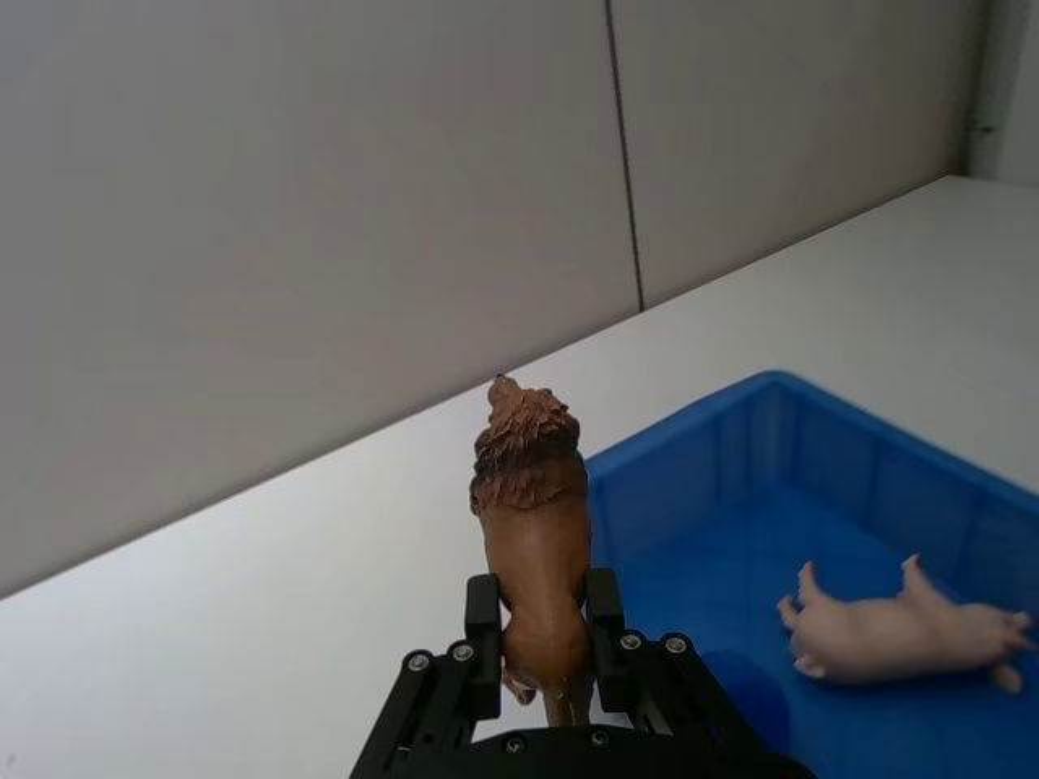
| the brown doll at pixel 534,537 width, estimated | 1 in. |
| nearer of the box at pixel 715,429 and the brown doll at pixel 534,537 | The brown doll. |
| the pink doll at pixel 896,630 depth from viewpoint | 10 in. |
